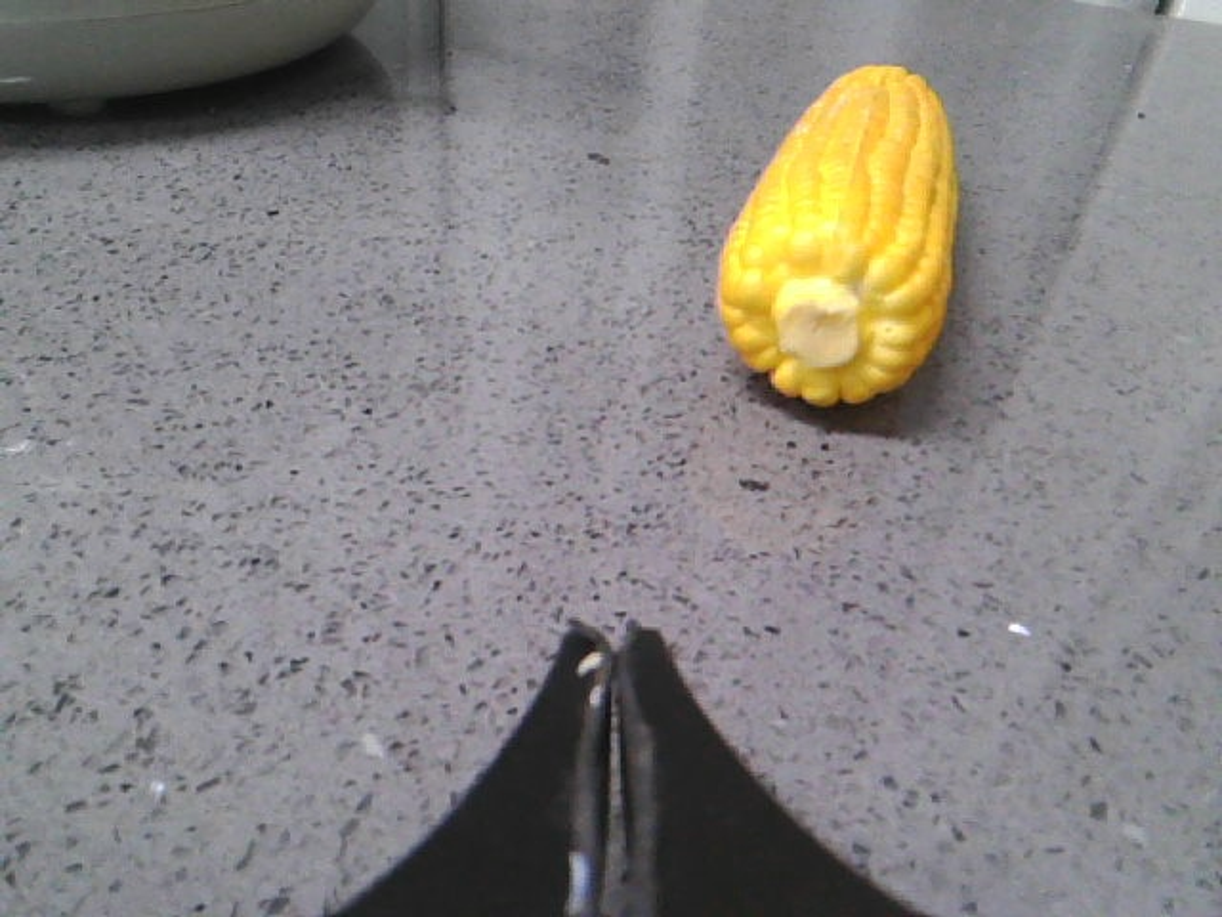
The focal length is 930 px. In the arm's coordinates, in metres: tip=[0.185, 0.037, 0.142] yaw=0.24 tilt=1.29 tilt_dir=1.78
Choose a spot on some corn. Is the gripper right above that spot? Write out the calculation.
Corn: at (848, 228)
Going straight down, the gripper lands at: (602, 829)
Error right in the picture ≈ 0.046 m
Error up in the picture ≈ 0.104 m
Picture right, in the arm's axes = (cos(yaw), sin(yaw)) = (cos(0.24), sin(0.24)) = (0.971, 0.238)
Picture up, in the arm's axes = (-sin(yaw), cos(yaw)) = (-0.238, 0.971)
Move = error right × picture right + error up × picture up = 0.046 × (0.971, 0.238) + 0.104 × (-0.238, 0.971) = (0.020, 0.112) m
New position = tip + move = (0.185, 0.037) + (0.020, 0.112) = (0.205, 0.149) m
Distance to move = √(0.020² + 0.112²) = 0.114 m
Lined up (within 0.02 m)? 0.114 ≥ 0.02, so no
